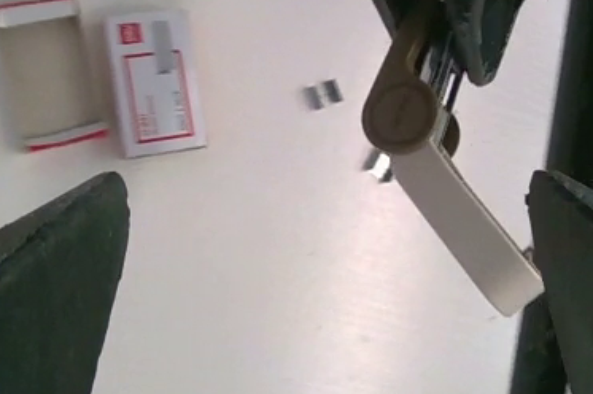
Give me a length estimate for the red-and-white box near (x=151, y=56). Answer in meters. 0.067 m.
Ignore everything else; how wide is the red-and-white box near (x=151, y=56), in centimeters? 3.8 cm.
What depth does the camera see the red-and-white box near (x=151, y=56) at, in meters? 0.326 m.
